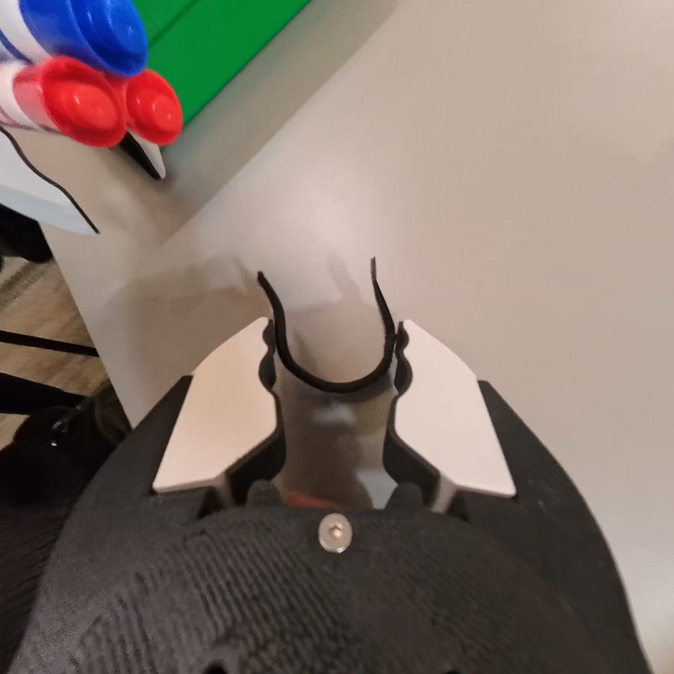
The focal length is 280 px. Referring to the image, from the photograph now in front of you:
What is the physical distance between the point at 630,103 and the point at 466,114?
0.083 m

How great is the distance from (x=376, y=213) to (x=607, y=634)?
0.182m

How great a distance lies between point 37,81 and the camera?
6.6 centimetres

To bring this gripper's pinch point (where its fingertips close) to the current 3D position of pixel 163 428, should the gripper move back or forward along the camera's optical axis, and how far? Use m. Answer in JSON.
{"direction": "back", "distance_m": 0.072}

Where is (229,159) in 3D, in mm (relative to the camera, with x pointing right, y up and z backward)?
(-84, 139, -221)

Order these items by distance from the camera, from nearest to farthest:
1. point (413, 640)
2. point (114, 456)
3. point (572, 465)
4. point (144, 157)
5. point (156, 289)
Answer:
point (413, 640) → point (114, 456) → point (572, 465) → point (144, 157) → point (156, 289)

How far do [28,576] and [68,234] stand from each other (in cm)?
24.6

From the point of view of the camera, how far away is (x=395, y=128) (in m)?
0.190

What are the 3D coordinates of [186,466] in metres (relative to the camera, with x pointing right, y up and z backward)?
(-0.034, -0.030, -0.065)

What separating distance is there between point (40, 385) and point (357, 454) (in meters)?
0.439

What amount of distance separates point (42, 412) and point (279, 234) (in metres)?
0.345

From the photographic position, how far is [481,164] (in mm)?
168

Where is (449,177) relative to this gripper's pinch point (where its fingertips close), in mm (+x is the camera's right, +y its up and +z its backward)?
(68, 89, -25)

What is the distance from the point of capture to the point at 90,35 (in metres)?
0.066

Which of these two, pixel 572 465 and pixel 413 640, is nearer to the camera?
pixel 413 640

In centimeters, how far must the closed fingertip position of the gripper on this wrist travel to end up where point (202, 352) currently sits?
9.5

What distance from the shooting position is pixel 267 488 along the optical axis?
0.198 ft

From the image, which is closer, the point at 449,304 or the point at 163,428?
the point at 163,428

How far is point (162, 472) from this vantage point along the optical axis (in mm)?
63

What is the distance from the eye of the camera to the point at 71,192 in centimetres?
26.0

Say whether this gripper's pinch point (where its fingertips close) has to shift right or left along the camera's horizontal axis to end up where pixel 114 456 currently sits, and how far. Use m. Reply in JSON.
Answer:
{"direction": "left", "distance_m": 0.052}

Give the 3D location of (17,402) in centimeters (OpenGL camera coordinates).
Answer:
(-37.3, -7.7, -33.0)

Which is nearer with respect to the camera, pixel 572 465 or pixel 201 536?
pixel 201 536

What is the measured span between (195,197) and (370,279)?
15.9cm

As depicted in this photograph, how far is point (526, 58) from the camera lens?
0.178 metres

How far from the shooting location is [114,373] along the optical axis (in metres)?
0.194

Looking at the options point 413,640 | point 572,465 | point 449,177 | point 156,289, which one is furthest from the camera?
point 156,289
